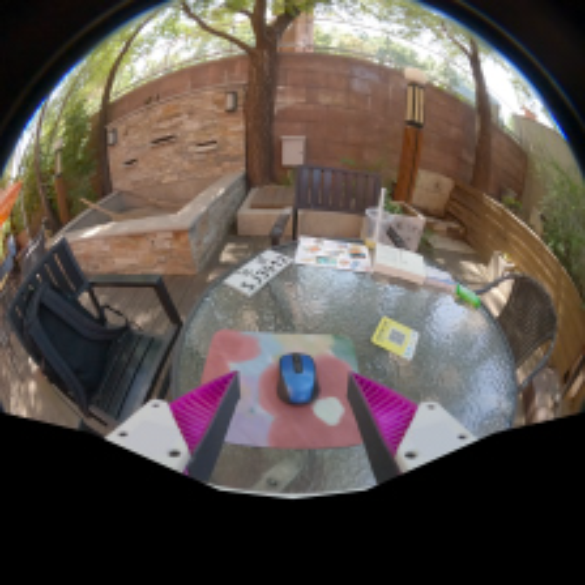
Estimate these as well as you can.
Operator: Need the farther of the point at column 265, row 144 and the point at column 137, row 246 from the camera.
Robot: the point at column 265, row 144
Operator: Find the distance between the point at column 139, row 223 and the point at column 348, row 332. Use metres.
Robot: 1.9 metres
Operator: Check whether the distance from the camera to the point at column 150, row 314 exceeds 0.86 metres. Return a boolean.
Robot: true
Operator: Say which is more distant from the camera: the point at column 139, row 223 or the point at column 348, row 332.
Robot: the point at column 139, row 223
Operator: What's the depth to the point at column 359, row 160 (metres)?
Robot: 2.9 metres
